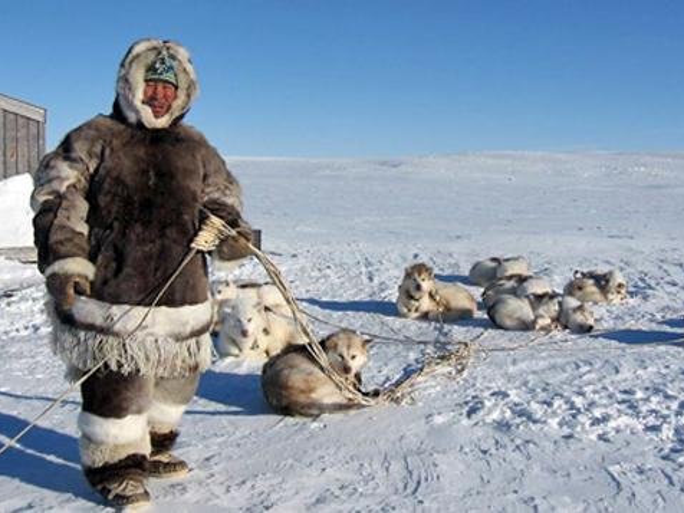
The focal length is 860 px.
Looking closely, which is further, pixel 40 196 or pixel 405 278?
pixel 405 278

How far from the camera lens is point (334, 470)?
14.0ft

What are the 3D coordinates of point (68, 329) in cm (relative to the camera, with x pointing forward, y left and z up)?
(374, 117, -31)

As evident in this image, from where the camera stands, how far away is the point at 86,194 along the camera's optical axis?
148 inches

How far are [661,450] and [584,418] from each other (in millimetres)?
603

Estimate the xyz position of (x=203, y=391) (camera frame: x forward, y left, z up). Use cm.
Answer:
(587, 93, -91)

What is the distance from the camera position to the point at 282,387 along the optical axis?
517 centimetres

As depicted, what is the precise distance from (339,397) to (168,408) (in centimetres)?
136

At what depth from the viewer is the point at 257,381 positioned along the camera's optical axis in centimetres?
620

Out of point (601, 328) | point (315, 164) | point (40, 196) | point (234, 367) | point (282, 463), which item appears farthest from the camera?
point (315, 164)

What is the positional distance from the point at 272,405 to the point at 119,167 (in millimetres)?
2089

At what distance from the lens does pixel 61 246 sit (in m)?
3.59

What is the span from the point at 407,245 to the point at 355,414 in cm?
975

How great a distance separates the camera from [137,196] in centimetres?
373

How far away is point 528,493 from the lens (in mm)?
3970

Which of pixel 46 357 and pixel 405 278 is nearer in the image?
pixel 46 357

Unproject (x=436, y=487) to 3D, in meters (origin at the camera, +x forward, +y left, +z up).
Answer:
(4.05, -0.44, -1.09)

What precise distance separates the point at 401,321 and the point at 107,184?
5282 millimetres

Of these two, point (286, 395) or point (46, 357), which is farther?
point (46, 357)

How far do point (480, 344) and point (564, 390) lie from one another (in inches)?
69.8

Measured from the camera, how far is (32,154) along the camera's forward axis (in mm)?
13632

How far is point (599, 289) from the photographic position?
30.7 feet

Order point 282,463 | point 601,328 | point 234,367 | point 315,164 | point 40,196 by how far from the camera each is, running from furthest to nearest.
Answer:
point 315,164 > point 601,328 > point 234,367 > point 282,463 > point 40,196
